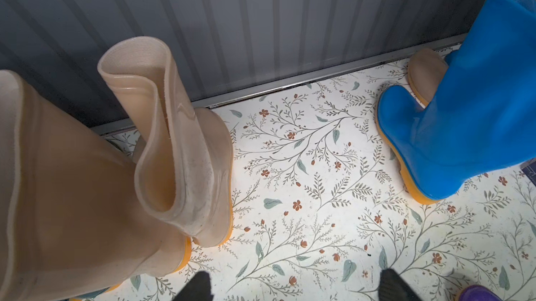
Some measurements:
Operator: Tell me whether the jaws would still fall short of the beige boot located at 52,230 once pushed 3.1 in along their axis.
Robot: Nope.
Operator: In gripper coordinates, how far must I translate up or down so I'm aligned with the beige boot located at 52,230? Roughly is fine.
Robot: You'd move 4 cm down.
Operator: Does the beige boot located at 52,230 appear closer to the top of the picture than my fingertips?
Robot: Yep.
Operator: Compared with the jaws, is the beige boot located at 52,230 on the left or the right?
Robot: Left.
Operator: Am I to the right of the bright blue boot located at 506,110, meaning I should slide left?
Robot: Nope.
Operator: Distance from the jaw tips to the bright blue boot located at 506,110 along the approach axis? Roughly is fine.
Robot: 19 cm along the approach axis.
